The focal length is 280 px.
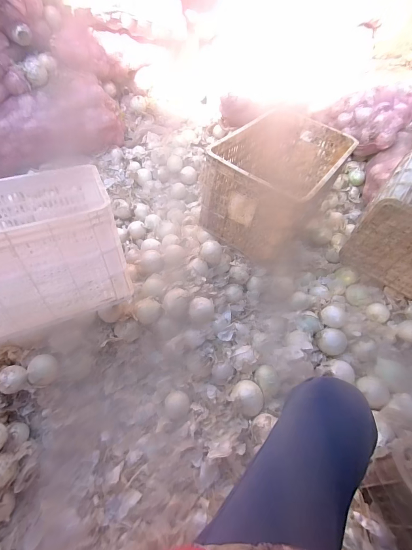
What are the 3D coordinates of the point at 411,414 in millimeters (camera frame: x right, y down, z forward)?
(579, 395, 792)

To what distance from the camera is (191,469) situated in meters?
0.702

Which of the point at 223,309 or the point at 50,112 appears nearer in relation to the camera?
the point at 223,309

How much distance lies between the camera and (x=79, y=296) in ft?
2.468

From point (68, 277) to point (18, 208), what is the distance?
38.9cm

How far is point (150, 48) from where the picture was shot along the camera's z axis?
1360mm

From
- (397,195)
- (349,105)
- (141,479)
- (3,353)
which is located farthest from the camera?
(349,105)

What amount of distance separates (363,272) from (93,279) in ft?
3.244

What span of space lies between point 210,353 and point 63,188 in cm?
69.7

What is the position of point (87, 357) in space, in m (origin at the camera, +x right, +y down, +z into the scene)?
(-0.352, 0.244, 0.834)

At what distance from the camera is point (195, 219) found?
1203 millimetres

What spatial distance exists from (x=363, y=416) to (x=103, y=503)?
2.079 ft

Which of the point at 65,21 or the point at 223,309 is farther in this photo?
the point at 65,21

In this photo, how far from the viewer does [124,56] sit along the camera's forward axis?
4.262 ft

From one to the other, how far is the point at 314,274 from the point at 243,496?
857mm

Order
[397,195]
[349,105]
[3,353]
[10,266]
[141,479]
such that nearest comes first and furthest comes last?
[10,266] → [141,479] → [3,353] → [397,195] → [349,105]

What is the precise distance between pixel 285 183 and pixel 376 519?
3.857 ft

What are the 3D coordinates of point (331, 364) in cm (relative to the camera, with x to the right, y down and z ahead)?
(39.4, 27.9, 87.8)

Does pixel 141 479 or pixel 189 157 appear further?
pixel 189 157

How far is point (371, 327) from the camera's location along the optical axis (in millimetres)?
990

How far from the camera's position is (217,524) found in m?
0.389

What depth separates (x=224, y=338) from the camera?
2.900 ft

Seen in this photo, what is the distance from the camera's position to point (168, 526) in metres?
0.639
